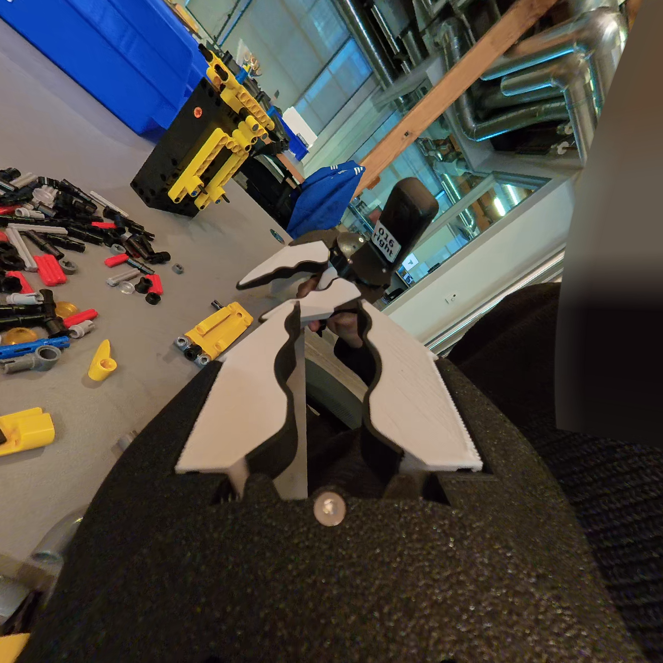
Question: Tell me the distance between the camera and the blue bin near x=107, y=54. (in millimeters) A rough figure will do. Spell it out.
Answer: Two hundred sixty millimetres.

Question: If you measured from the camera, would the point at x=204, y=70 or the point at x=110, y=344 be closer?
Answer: The point at x=110, y=344.

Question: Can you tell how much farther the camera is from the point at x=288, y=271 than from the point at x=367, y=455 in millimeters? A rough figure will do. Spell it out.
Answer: One hundred seventy-four millimetres.

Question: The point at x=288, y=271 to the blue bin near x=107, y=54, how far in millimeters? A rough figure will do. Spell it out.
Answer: Two hundred sixty-eight millimetres.

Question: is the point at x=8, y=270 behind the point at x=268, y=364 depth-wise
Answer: Yes.

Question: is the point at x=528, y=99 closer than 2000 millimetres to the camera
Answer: No.

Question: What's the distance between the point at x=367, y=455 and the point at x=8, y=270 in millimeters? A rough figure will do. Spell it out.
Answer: One hundred seventy millimetres.

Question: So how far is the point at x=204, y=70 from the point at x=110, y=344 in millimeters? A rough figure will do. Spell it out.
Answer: Four hundred ninety millimetres.

